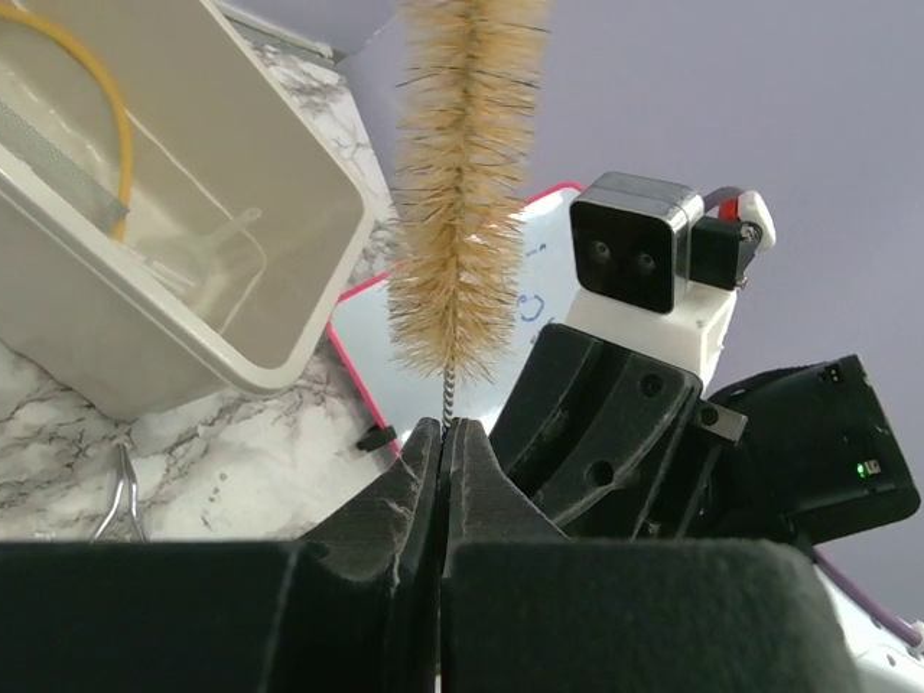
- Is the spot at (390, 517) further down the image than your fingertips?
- Yes.
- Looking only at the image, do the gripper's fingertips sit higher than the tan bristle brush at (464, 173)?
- No.
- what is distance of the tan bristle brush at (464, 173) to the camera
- The camera is 11.8 centimetres from the tan bristle brush at (464, 173).
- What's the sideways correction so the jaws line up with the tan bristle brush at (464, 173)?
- That's 0.4 centimetres to the right.
